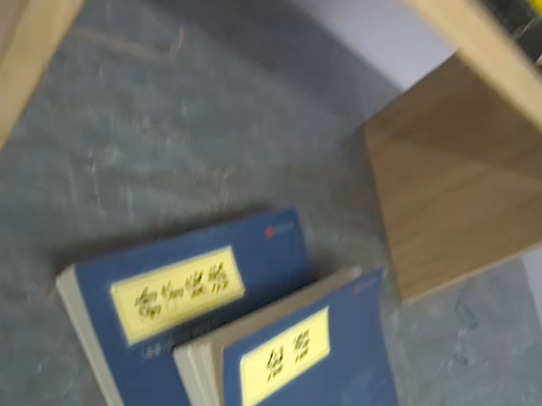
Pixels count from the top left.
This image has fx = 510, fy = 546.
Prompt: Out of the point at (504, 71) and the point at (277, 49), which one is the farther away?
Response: the point at (277, 49)

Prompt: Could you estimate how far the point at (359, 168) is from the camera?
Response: ~54.5cm

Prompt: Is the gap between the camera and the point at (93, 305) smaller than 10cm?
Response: no

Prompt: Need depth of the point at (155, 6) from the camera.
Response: ~42.9cm

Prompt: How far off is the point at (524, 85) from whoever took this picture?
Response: ~24.1cm

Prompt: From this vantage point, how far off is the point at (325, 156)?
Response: ~50.8cm

